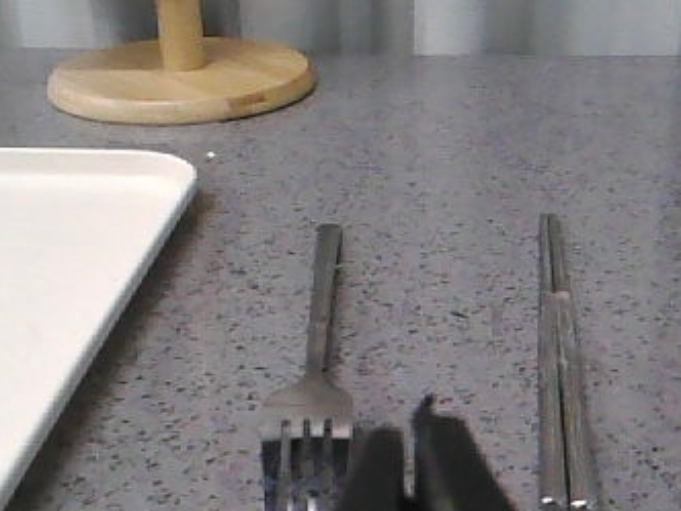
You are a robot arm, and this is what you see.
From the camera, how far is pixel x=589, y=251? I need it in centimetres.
38 cm
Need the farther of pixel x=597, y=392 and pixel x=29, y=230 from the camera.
pixel x=29, y=230
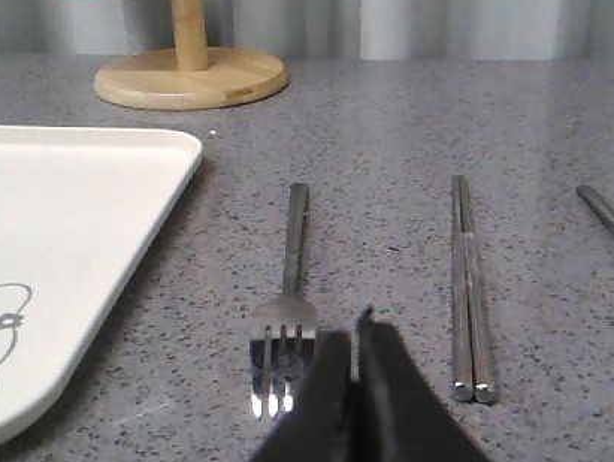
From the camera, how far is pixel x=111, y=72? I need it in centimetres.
57 cm
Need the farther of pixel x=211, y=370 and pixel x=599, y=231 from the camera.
pixel x=599, y=231
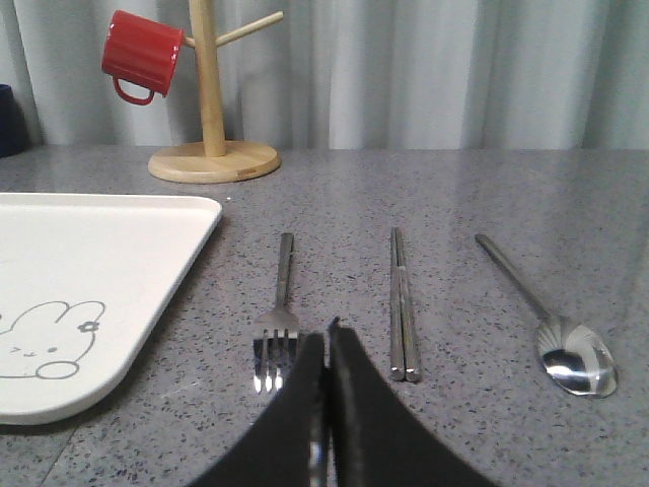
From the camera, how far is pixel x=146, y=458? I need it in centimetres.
21 cm
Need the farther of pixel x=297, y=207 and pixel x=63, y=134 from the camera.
pixel x=63, y=134
